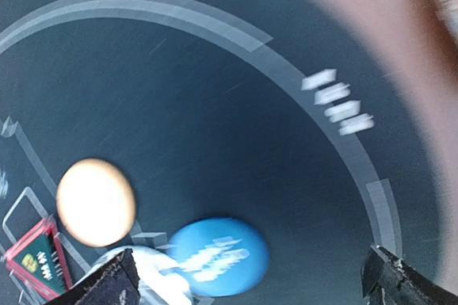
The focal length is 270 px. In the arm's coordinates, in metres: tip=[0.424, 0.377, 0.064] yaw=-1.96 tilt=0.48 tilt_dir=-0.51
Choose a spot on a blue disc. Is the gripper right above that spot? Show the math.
Blue disc: at (217, 257)
Going straight down, the gripper lands at: (248, 235)
Offset right in the picture ≈ -0.016 m
Offset up in the picture ≈ -0.012 m
Picture right, in the arm's axes = (cos(yaw), sin(yaw)) = (cos(-1.96), sin(-1.96)) = (-0.379, -0.925)
Picture up, in the arm's axes = (-sin(yaw), cos(yaw)) = (0.925, -0.379)
Move = offset right × picture right + offset up × picture up = -0.016 × (-0.379, -0.925) + (-0.012) × (0.925, -0.379) = (-0.005, 0.019) m
New position = tip + move = (0.424, 0.377) + (-0.005, 0.019) = (0.419, 0.396) m
Length of the move = √((-0.005)² + 0.019²) = 0.01965 m
Lined up (within 0.02 m)? 0.01965 < 0.02, so yes
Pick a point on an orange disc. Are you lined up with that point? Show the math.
Orange disc: at (95, 201)
Going straight down, the gripper lands at: (248, 235)
Offset right in the picture ≈ -0.083 m
Offset up in the picture ≈ 0.017 m
Picture right, in the arm's axes = (cos(yaw), sin(yaw)) = (cos(-1.96), sin(-1.96)) = (-0.379, -0.925)
Picture up, in the arm's axes = (-sin(yaw), cos(yaw)) = (0.925, -0.379)
Move = offset right × picture right + offset up × picture up = -0.083 × (-0.379, -0.925) + 0.017 × (0.925, -0.379) = (0.047, 0.070) m
New position = tip + move = (0.424, 0.377) + (0.047, 0.070) = (0.471, 0.447) m
Length of the move = √(0.047² + 0.070²) = 0.084 m
Lined up (within 0.02 m)? 0.084 ≥ 0.02, so no
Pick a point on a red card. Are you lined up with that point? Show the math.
Red card: at (35, 258)
Going straight down, the gripper lands at: (248, 235)
Offset right in the picture ≈ -0.139 m
Offset up in the picture ≈ -0.028 m
Picture right, in the arm's axes = (cos(yaw), sin(yaw)) = (cos(-1.96), sin(-1.96)) = (-0.379, -0.925)
Picture up, in the arm's axes = (-sin(yaw), cos(yaw)) = (0.925, -0.379)
Move = offset right × picture right + offset up × picture up = -0.139 × (-0.379, -0.925) + (-0.028) × (0.925, -0.379) = (0.027, 0.139) m
New position = tip + move = (0.424, 0.377) + (0.027, 0.139) = (0.451, 0.516) m
Length of the move = √(0.027² + 0.139²) = 0.142 m
Lined up (within 0.02 m)? 0.142 ≥ 0.02, so no
